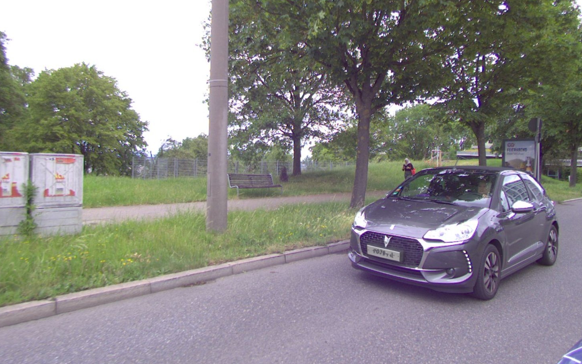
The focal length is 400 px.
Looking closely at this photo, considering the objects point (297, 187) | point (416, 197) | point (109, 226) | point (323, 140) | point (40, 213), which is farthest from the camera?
point (323, 140)

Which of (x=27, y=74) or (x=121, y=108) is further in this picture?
(x=27, y=74)

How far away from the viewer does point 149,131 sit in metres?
48.7

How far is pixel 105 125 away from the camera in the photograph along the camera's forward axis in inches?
1555

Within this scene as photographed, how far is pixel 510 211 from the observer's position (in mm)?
5166

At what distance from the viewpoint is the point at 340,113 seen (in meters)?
24.4

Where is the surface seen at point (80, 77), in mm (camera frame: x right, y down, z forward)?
(-21615, -10331, 38648)

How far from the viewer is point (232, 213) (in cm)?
844

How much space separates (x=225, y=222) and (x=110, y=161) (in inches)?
1461

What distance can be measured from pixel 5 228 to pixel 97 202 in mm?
4378

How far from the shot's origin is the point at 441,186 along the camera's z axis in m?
6.96

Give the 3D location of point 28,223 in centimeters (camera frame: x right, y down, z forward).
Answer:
(-416, 63, 599)

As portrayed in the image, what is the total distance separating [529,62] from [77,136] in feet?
124

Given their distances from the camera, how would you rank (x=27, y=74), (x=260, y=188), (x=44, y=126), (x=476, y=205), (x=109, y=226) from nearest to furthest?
1. (x=476, y=205)
2. (x=109, y=226)
3. (x=260, y=188)
4. (x=44, y=126)
5. (x=27, y=74)

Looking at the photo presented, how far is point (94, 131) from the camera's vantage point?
39.7m

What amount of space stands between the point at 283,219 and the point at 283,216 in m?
0.48

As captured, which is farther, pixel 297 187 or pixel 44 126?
pixel 44 126

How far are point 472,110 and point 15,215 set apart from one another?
13654 mm

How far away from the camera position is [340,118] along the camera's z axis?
20310 mm

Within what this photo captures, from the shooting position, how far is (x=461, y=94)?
1566 cm

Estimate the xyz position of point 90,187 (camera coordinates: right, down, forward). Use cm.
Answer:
(-630, 17, 1202)

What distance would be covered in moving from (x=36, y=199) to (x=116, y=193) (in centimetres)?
506

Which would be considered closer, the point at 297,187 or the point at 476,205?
the point at 476,205
